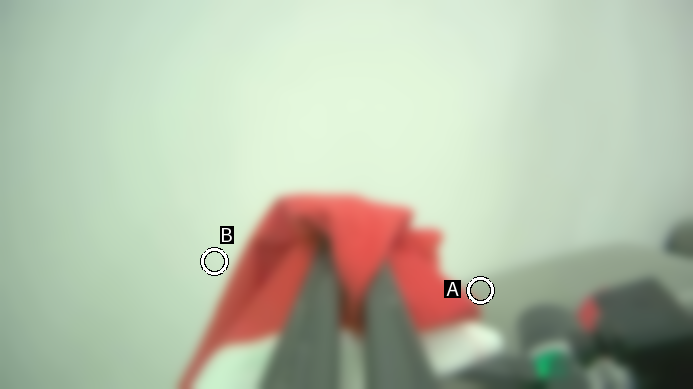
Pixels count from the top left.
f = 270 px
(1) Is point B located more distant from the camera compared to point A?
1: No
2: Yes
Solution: 1
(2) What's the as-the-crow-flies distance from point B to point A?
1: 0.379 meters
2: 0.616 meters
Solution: 2
